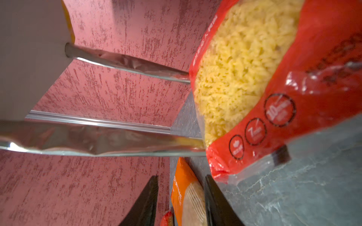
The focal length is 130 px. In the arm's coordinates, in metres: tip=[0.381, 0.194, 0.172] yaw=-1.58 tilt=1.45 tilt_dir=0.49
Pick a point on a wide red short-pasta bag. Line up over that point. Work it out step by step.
Wide red short-pasta bag: at (255, 78)
Spot straight below the gripper: (329, 186)
Gap right in the picture: about 0.045 m, after correcting for the viewing angle (in raw pixels, the point is left of the landing spot)
Gap up in the picture: about 0.072 m
Picture right, in the arm's axes = (cos(yaw), sin(yaw)) = (cos(-1.58), sin(-1.58)) = (-0.009, -1.000)
Picture up, in the arm's axes = (-sin(yaw), cos(yaw)) = (1.000, -0.009)
Move = gap right * picture right + gap up * picture up = 0.045 * (-0.009, -1.000) + 0.072 * (1.000, -0.009) = (0.072, -0.046) m
Target = tip + move = (0.381, 0.194) + (0.072, -0.046) = (0.453, 0.148) m
Distance to move = sqrt(0.072^2 + (-0.046)^2) = 0.085 m
Lined up before moving (within 0.02 m)? 0.085 >= 0.02, so no
